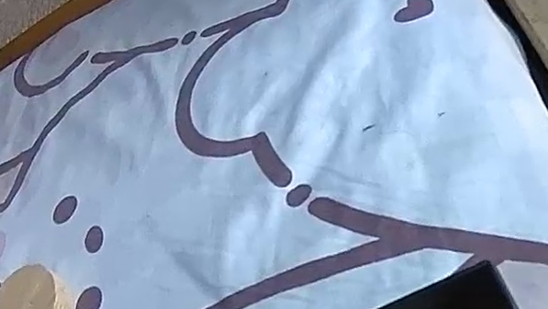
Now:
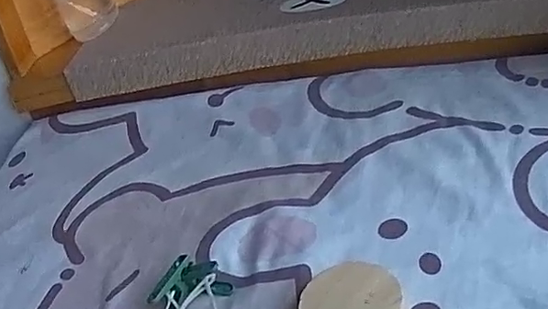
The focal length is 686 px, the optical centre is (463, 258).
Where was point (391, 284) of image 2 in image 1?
[48, 283]
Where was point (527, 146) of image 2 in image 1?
[195, 55]
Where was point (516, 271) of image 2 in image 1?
[168, 220]
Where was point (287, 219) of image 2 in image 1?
out of view
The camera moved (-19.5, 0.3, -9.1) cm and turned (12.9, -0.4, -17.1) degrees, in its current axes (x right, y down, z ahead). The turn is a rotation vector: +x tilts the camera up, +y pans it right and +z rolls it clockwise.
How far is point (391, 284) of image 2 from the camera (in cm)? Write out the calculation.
Match in image 1: (48, 283)
Lens distortion: too large to triangulate
Estimated depth ~ 42.8 cm
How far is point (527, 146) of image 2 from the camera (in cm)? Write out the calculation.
Match in image 1: (195, 55)
Lens distortion: too large to triangulate
Estimated depth ~ 54.0 cm
